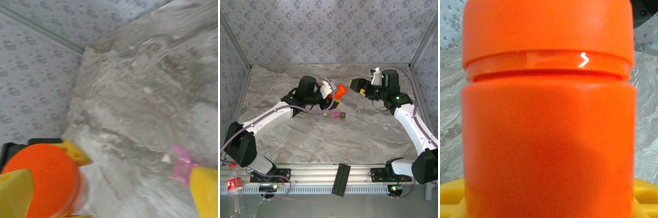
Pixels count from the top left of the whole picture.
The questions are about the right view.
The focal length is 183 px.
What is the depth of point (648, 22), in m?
0.538
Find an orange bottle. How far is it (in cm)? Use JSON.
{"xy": [549, 139], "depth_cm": 4.6}
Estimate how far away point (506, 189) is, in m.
0.050
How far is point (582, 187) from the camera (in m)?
0.049
